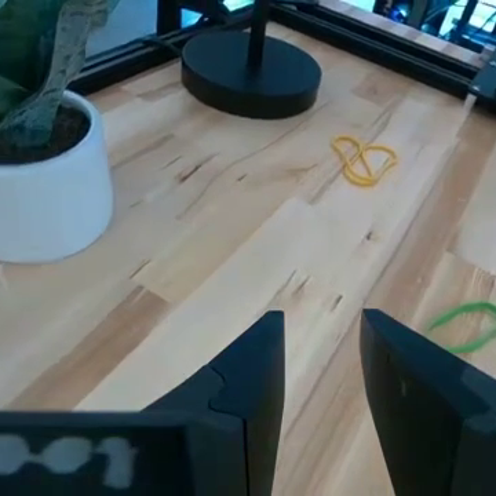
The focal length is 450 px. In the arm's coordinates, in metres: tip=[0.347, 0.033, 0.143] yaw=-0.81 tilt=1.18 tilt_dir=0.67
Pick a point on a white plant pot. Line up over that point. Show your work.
White plant pot: pixel (24, 174)
Spot straight below the gripper: below the image
Offset right in the image ~ -0.141 m
Offset up in the image ~ 0.137 m
Image right, in the arm's axes = (cos(yaw), sin(yaw)) = (cos(-0.81), sin(-0.81)) = (0.689, -0.724)
Image up, in the arm's axes = (-sin(yaw), cos(yaw)) = (0.724, 0.689)
Move = offset right * image right + offset up * image up = -0.141 * (0.689, -0.724) + 0.137 * (0.724, 0.689) = (0.002, 0.196) m
New position = tip + move = (0.347, 0.033) + (0.002, 0.196) = (0.349, 0.229) m
Length of the move = sqrt(0.002**2 + 0.196**2) = 0.196 m
Lined up before moving (within 0.02 m)? 0.196 >= 0.02, so no
